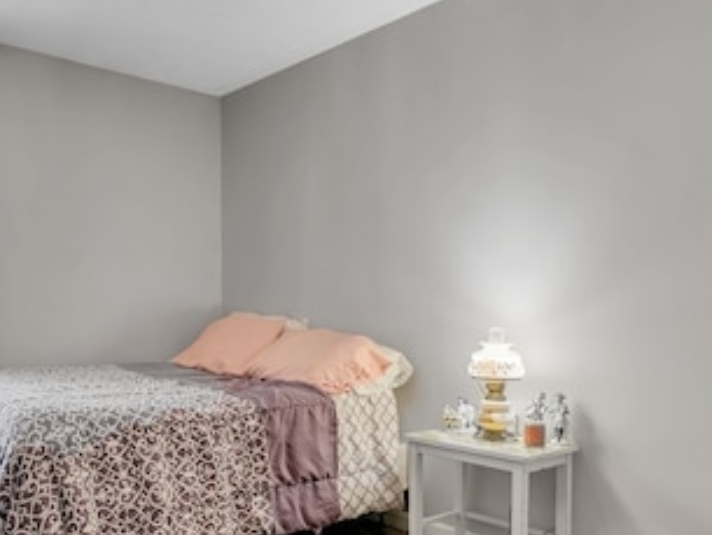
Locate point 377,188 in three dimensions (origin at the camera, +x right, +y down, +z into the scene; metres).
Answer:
(0.08, -0.39, 3.66)

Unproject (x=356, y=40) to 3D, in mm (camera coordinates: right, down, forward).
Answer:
(-34, -1171, 3800)

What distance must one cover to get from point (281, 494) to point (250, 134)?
2393mm

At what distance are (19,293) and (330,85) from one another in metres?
2.03

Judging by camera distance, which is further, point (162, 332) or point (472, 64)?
point (162, 332)

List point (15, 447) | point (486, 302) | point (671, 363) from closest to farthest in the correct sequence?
point (15, 447) < point (671, 363) < point (486, 302)

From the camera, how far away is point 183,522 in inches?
92.5

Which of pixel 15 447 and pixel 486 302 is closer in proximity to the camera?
pixel 15 447

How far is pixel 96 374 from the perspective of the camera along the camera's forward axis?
126 inches

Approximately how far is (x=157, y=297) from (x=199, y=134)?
3.63 ft

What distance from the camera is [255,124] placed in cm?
432

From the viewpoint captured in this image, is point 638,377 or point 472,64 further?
point 472,64

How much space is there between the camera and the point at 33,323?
3505 mm

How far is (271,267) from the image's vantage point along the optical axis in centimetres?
417

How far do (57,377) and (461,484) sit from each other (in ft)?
6.18

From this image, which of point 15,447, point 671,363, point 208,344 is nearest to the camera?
point 15,447

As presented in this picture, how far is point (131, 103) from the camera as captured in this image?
406 cm

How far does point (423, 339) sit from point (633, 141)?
1190 mm

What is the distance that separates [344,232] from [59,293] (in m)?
1.61

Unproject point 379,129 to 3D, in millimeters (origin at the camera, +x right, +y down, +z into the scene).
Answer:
(86, -686, 3670)

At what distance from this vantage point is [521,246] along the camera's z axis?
10.2ft

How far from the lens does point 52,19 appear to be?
3263mm

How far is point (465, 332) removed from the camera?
328 centimetres
